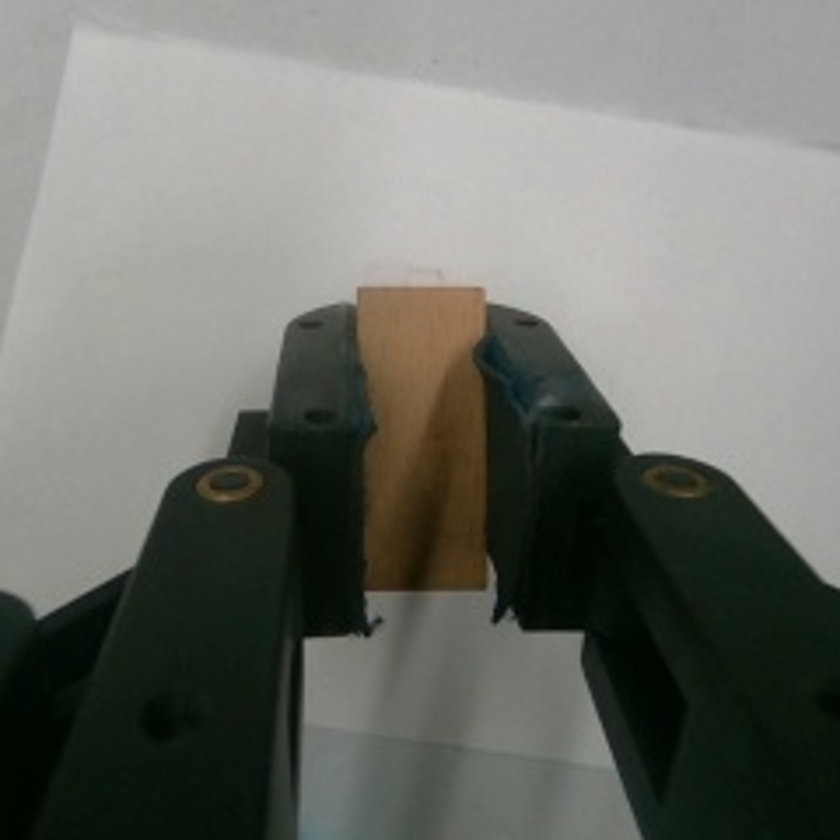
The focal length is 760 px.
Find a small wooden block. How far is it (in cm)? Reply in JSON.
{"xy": [418, 323], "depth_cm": 9.9}
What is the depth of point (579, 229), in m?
0.12
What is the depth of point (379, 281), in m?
0.12
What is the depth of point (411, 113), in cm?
12.6
